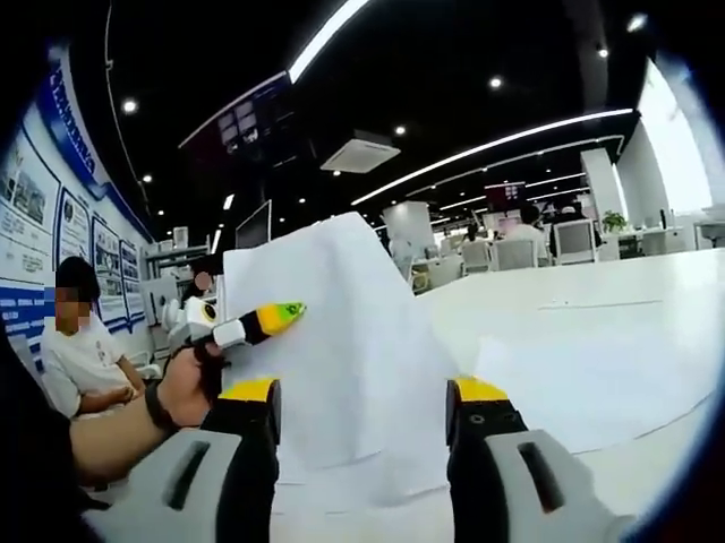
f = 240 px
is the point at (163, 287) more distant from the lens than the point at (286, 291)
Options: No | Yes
Yes

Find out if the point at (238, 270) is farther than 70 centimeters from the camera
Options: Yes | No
No

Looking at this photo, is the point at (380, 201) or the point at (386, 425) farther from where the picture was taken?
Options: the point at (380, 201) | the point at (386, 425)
the point at (380, 201)

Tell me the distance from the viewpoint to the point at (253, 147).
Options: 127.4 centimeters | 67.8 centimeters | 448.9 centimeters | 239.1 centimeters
67.8 centimeters

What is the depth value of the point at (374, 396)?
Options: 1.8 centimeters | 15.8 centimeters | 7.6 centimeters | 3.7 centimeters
15.8 centimeters

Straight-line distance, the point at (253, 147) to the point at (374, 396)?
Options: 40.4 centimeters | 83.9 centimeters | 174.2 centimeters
83.9 centimeters

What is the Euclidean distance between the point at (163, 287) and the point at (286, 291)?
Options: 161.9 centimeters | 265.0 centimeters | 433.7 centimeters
433.7 centimeters

